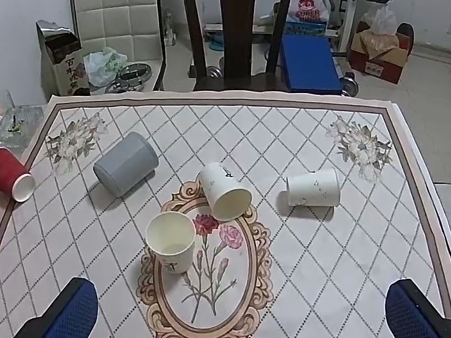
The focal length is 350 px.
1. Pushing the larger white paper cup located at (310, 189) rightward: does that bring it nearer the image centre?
no
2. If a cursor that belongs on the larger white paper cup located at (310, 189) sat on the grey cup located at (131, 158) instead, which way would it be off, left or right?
left
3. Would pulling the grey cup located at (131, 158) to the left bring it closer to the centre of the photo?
no
